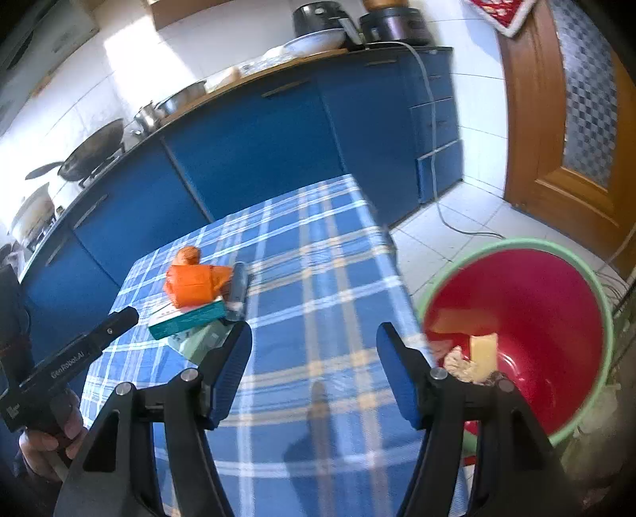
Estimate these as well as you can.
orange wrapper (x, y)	(x=194, y=284)
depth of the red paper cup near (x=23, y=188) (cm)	Not in this picture
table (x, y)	(x=318, y=254)
